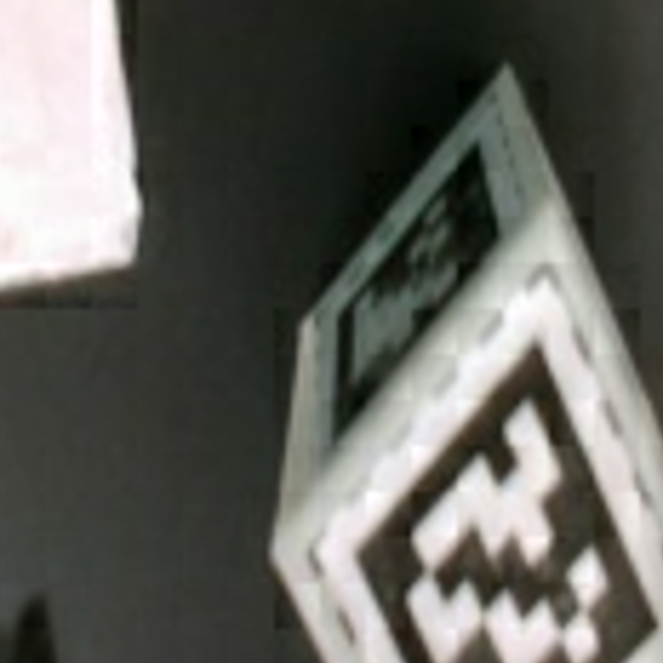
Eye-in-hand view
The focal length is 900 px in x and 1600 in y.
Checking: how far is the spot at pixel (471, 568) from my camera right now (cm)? 8.2cm.
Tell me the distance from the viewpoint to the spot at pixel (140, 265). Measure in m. 0.110m.
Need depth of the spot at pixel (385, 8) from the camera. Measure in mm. 102mm.
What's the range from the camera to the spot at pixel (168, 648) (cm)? 12.0cm.
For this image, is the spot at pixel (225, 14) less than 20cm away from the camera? Yes.
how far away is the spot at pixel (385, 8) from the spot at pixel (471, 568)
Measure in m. 0.039m.
